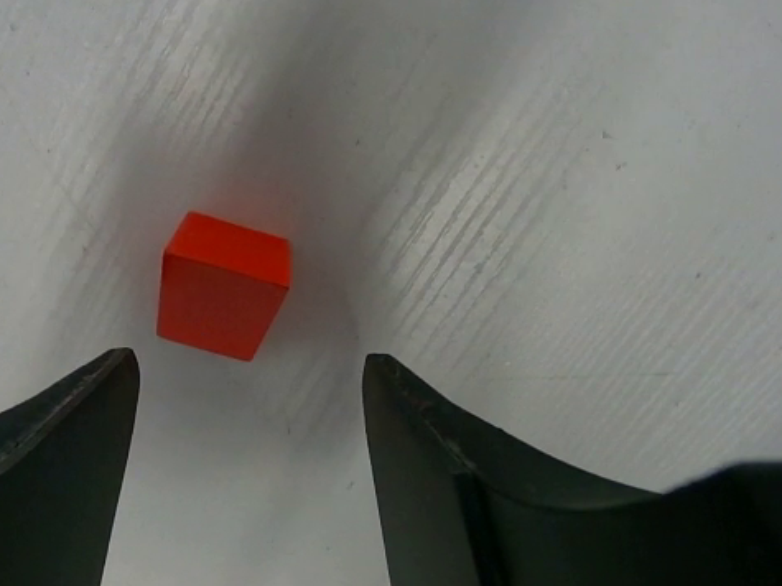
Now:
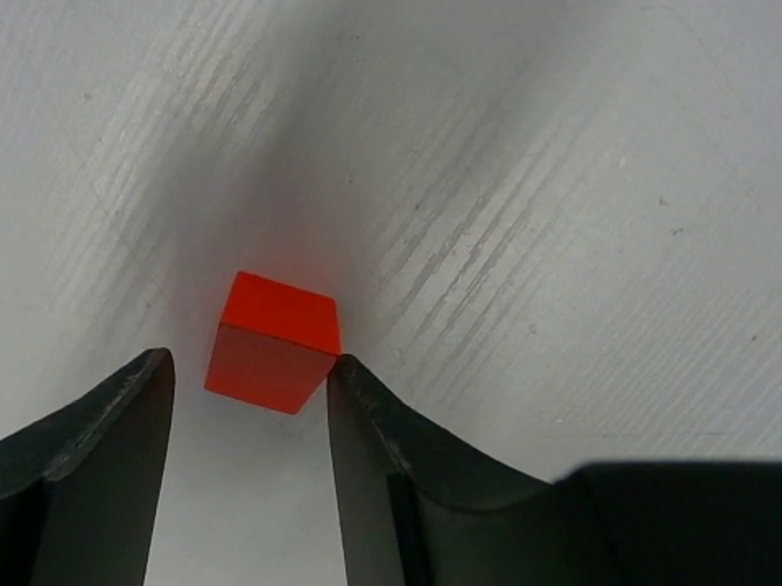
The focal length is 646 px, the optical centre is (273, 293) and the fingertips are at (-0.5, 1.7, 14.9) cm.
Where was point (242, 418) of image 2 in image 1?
[199, 370]
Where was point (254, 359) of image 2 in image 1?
[203, 297]
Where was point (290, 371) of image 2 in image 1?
[242, 310]
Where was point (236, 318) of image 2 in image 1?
[182, 251]
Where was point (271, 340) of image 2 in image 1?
[219, 278]
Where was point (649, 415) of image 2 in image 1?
[596, 356]
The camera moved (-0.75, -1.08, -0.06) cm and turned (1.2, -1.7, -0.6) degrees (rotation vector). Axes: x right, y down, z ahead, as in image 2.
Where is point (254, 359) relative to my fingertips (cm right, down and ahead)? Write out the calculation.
Same point in image 1: (203, 297)
Lens distortion: small
Corrected for the turn = (203, 297) rotated by (-1.2, 1.7, 0.6) degrees = (222, 310)
Disparity in y = 310 - 359 = -49 px
Pixels from centre = 310 - 293 = 17 px
Depth = (focal length * move down - pixels from centre * move ahead) / disparity = (646 * (-1.08) - 17 * (-0.06)) / (-49) = (-697.68 - (-1.02)) / (-49) = -696.66 / (-49) = 14.2 cm
Right of the camera = (x - centre x) * depth / focal length = (254 - 273) * 14.2 / 646 = -0.4 cm
Down from the camera = (y - centre y) * depth / focal length = (359 - 293) * 14.2 / 646 = 1.5 cm
Offset = (right, down, depth) - fingertips = (-0.4, 1.5, 14.2) - (-0.5, 1.7, 14.9) = (0.1, -0.2, -0.7) cm
Between the fingers? yes
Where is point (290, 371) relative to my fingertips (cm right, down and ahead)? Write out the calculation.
Same point in image 1: (242, 310)
Lens distortion: small
Corrected for the turn = (242, 310) rotated by (-1.2, 1.7, 0.6) degrees = (261, 323)
Disparity in y = 323 - 371 = -48 px
Pixels from centre = 323 - 293 = 30 px
Depth = (focal length * move down - pixels from centre * move ahead) / disparity = (646 * (-1.08) - 30 * (-0.06)) / (-48) = (-697.68 - (-1.8)) / (-48) = -695.88 / (-48) = 14.5 cm
Right of the camera = (x - centre x) * depth / focal length = (290 - 273) * 14.5 / 646 = 0.4 cm
Down from the camera = (y - centre y) * depth / focal length = (371 - 293) * 14.5 / 646 = 1.8 cm
Offset = (right, down, depth) - fingertips = (0.4, 1.8, 14.5) - (-0.5, 1.7, 14.9) = (0.9, 0.1, -0.4) cm
Between the fingers? yes
